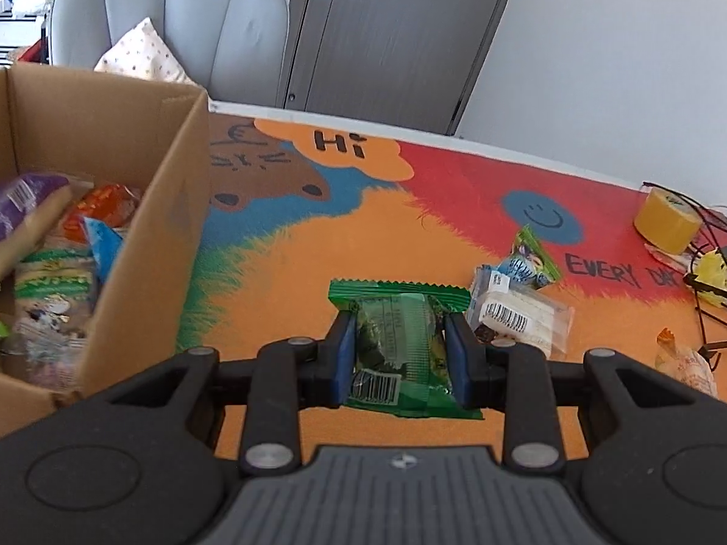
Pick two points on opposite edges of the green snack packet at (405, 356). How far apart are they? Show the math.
True size: about 4.3 cm
Opposite edges: (404, 417), (407, 282)
Apparent size = sqrt((407 - 404)^2 + (417 - 282)^2) = 135 px
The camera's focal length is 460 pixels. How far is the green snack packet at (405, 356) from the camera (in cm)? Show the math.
Depth = focal length * true size / apparent size = 460 * 4.3 / 135 = 14.7 cm
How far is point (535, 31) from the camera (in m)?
1.539
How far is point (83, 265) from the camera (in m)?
0.201
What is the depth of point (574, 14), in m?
1.322
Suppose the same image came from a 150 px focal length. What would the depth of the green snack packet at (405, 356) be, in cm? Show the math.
Depth = focal length * true size / apparent size = 150 * 4.3 / 135 = 4.8 cm
